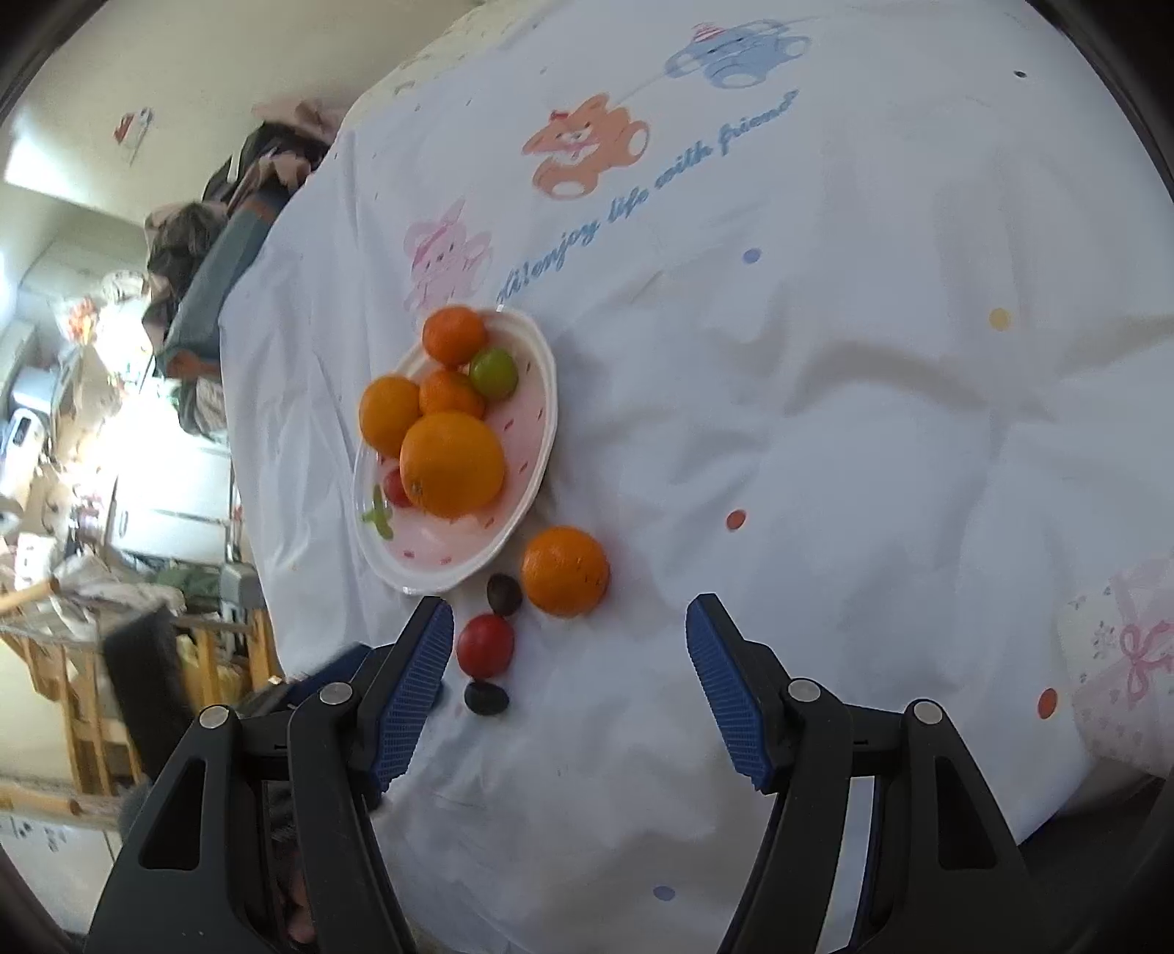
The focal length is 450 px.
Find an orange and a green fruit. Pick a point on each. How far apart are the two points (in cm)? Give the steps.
Orange: pixel (564, 561), depth ~ 19.9 cm
Green fruit: pixel (491, 372), depth ~ 27.3 cm
Gap in the image plane ~ 11.5 cm
Depth gap = 27.3 - 19.9 = 7.4 cm
Straight-line distance = sqrt(gap in the image plane**2 + depth gap**2) = sqrt(11.5**2 + 7.4**2) = 13.7 cm
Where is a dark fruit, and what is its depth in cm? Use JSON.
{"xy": [483, 697], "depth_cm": 22.5}
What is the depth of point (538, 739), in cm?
20.6
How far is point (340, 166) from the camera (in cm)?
53.3
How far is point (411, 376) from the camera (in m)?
0.33
